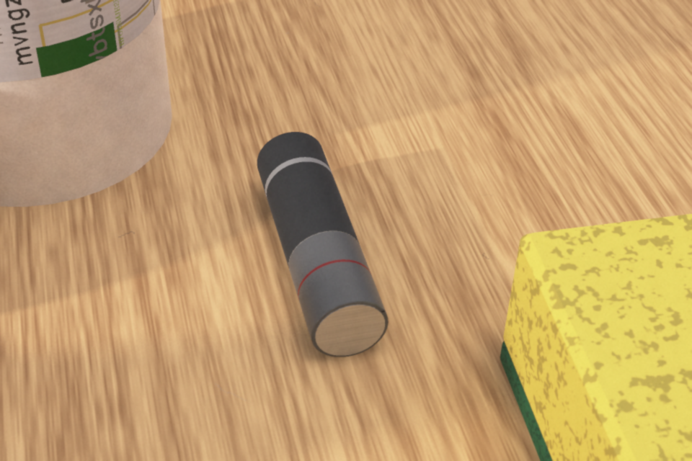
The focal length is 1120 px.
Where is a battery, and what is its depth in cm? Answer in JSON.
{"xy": [321, 247], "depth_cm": 26.3}
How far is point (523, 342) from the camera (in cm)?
24.2
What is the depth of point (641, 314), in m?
0.219
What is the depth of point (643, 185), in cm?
31.2
